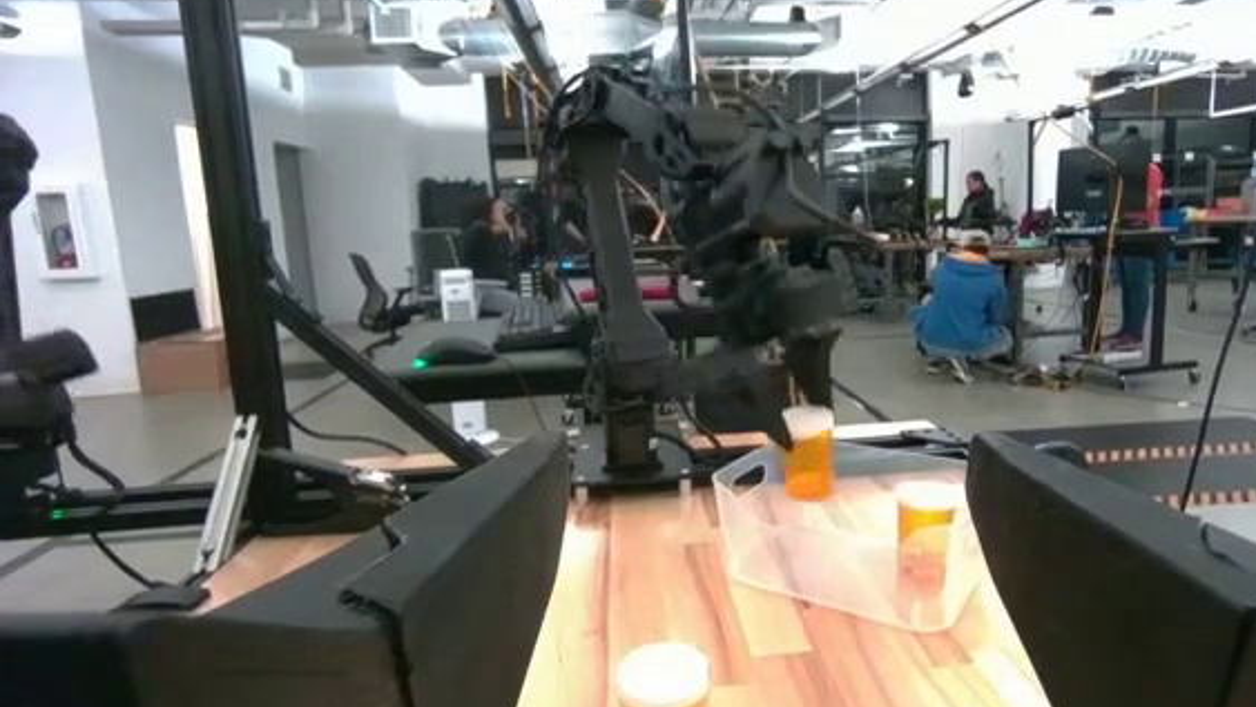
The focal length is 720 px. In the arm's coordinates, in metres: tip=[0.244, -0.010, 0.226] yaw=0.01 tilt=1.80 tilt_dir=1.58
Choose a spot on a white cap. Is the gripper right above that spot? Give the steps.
White cap: at (661, 676)
Where the gripper would land: below the image
Gap right in the image ≈ -0.040 m
Gap up in the image ≈ 0.220 m
Image right, in the arm's axes = (cos(yaw), sin(yaw)) = (cos(0.01), sin(0.01)) = (1.000, 0.010)
Image up, in the arm's axes = (-sin(yaw), cos(yaw)) = (-0.010, 1.000)
Move = gap right × image right + gap up × image up = -0.040 × (1.000, 0.010) + 0.220 × (-0.010, 1.000) = (-0.042, 0.220) m
Target = tip + move = (0.244, -0.010) + (-0.042, 0.220) = (0.202, 0.210) m
Length of the move = √((-0.042)² + 0.220²) = 0.224 m
Lined up (within 0.02 m)? 0.224 ≥ 0.02, so no
